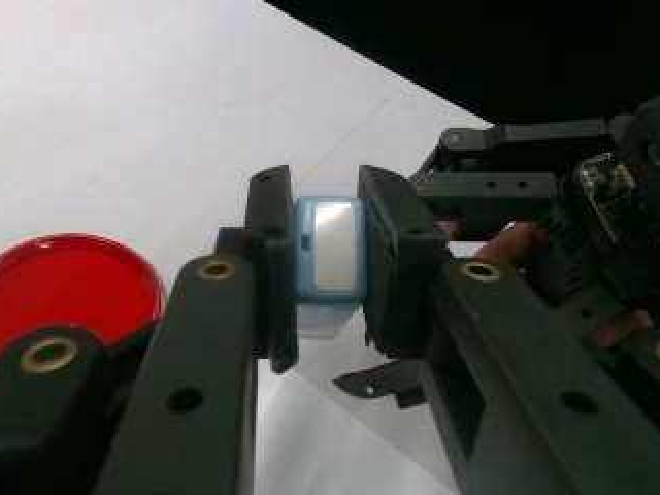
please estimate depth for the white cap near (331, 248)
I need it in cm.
10.4
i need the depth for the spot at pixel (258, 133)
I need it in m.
0.321
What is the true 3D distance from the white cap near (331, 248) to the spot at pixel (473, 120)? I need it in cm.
39.3
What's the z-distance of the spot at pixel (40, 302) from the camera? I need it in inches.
6.8
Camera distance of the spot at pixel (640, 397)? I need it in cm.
6.4
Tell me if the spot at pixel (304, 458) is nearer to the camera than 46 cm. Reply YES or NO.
YES.
